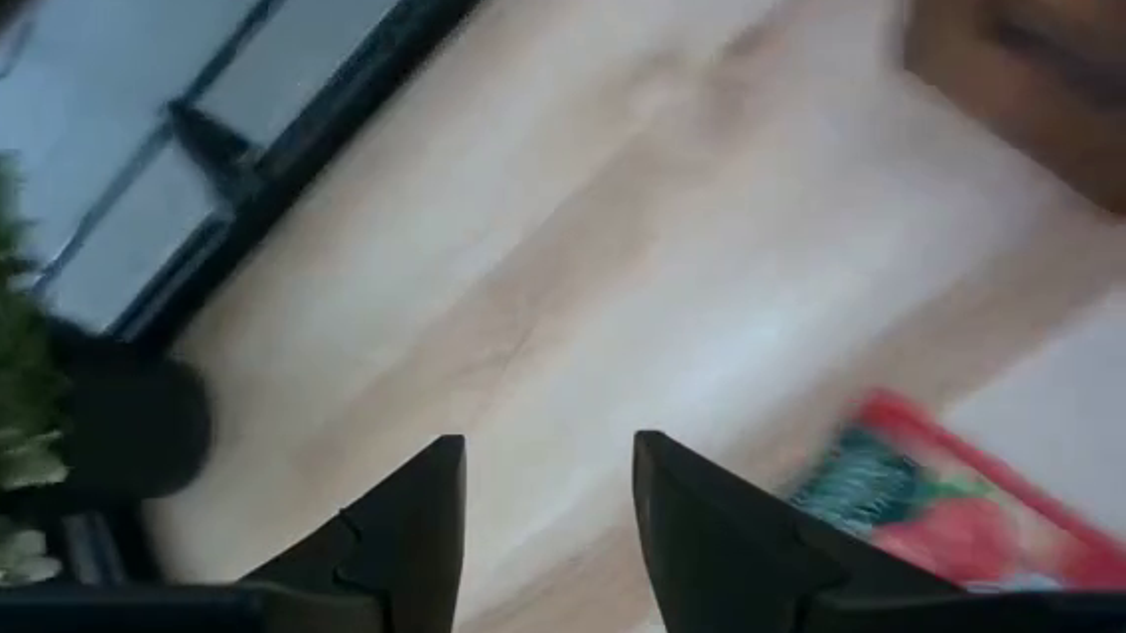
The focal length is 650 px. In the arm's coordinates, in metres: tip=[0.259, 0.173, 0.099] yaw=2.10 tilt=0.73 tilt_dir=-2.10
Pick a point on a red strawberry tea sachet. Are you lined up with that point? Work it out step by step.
Red strawberry tea sachet: pixel (902, 487)
Spot straight below the gripper: (662, 495)
Error right in the picture ≈ 0.065 m
Error up in the picture ≈ 0.000 m
Picture right, in the arm's axes = (cos(yaw), sin(yaw)) = (cos(2.10), sin(2.10)) = (-0.505, 0.863)
Picture up, in the arm's axes = (-sin(yaw), cos(yaw)) = (-0.863, -0.505)
Move = error right × picture right + error up × picture up = 0.065 × (-0.505, 0.863) + 0.000 × (-0.863, -0.505) = (-0.033, 0.056) m
New position = tip + move = (0.259, 0.173) + (-0.033, 0.056) = (0.226, 0.229) m
Length of the move = √((-0.033)² + 0.056²) = 0.065 m
Lined up (within 0.02 m)? 0.065 ≥ 0.02, so no
